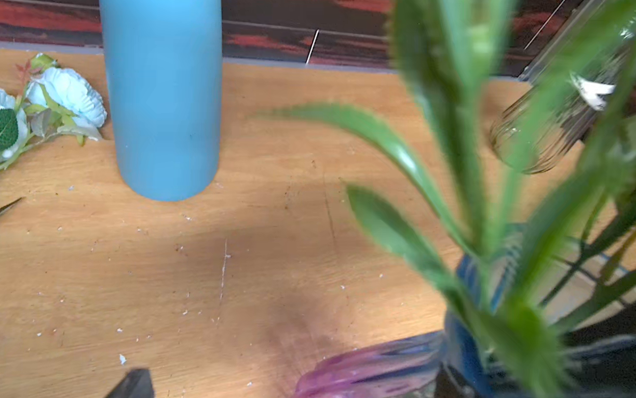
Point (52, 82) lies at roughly 296 millimetres from the camera.
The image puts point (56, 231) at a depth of 283 millimetres.
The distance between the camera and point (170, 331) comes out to 274 millimetres.
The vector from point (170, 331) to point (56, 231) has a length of 131 millimetres.
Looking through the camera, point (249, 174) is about 383 millimetres away.
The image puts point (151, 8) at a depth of 202 millimetres.
